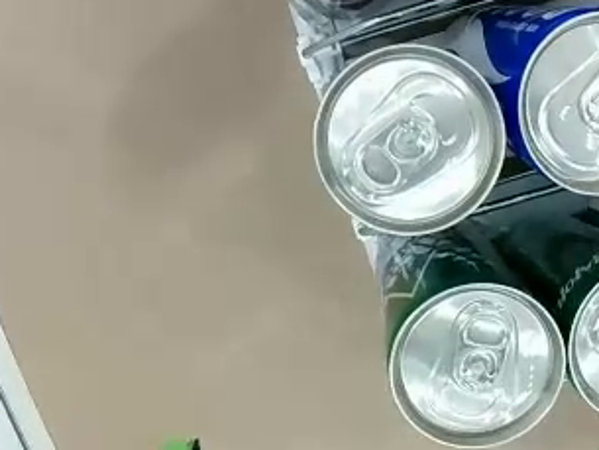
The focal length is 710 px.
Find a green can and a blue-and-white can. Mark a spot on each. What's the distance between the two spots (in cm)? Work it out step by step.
Green can: pixel (476, 352), depth ≈ 20.1 cm
Blue-and-white can: pixel (590, 89), depth ≈ 18.4 cm
Offset across the image ≈ 7.9 cm
Depth offset = 20.1 - 18.4 = 1.7 cm
Total distance = √(offset across the image² + depth offset²) = √(7.9² + 1.7²) = 8.1 cm
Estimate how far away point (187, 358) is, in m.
0.349
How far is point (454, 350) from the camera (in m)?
0.202
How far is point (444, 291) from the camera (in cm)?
19.8
